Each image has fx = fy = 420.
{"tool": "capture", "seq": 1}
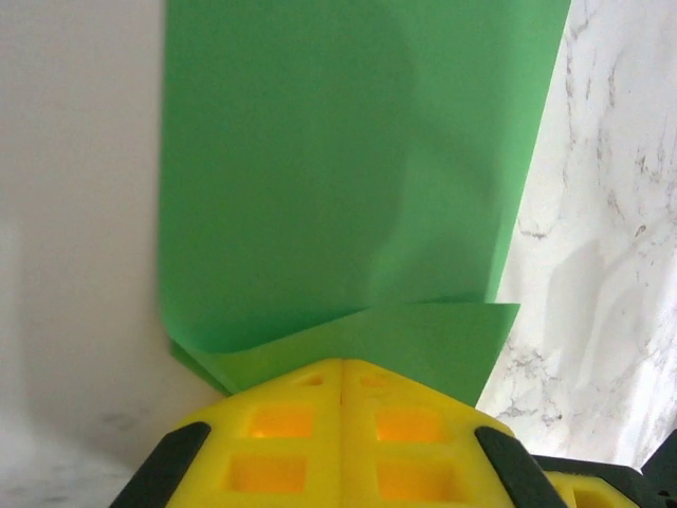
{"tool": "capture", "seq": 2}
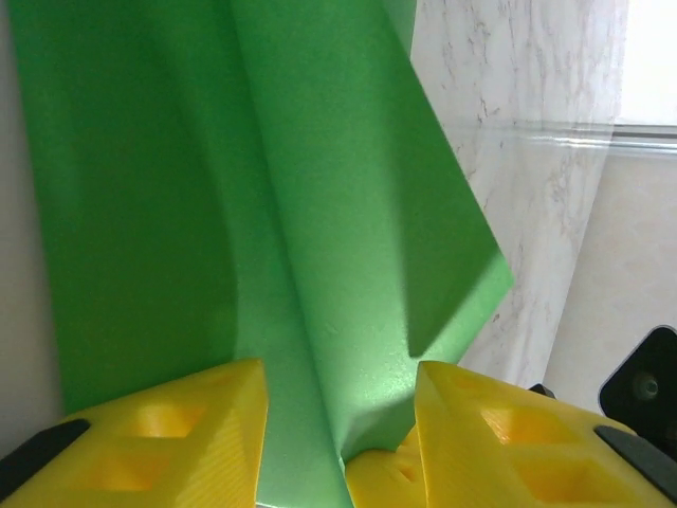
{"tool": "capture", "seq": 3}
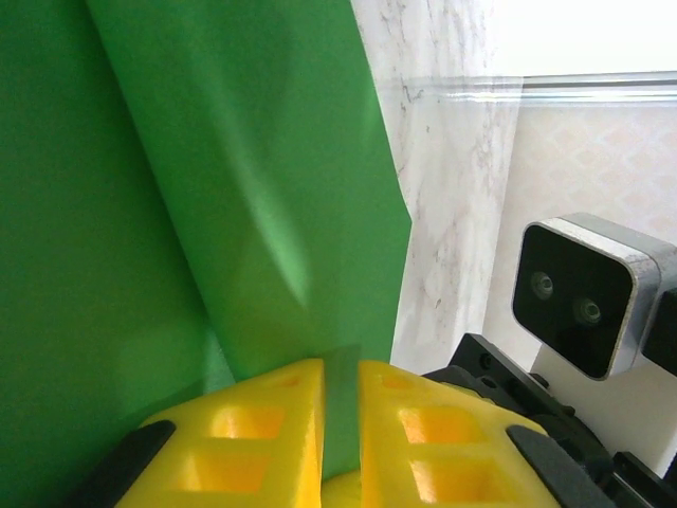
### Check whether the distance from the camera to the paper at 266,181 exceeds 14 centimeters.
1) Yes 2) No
2

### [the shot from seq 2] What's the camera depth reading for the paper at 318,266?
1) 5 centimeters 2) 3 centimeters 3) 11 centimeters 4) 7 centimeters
3

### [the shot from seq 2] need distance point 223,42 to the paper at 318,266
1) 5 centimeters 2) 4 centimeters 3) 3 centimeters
1

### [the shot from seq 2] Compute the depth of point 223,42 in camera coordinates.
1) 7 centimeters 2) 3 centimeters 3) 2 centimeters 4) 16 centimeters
1

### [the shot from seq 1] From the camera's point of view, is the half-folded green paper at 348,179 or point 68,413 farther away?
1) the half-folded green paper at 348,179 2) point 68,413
1

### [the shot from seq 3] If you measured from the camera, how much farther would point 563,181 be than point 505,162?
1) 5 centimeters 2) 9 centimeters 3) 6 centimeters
2

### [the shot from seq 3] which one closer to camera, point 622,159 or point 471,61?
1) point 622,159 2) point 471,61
2

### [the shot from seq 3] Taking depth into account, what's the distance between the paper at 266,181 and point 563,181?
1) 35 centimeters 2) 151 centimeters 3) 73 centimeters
3

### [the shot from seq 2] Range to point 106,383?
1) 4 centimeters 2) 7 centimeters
2

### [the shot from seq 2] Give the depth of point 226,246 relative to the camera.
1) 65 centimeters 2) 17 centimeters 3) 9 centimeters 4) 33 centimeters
3

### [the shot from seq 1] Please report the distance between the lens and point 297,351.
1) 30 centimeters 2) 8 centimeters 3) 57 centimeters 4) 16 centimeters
2

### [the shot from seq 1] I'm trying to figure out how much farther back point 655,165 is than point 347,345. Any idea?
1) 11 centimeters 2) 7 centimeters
1

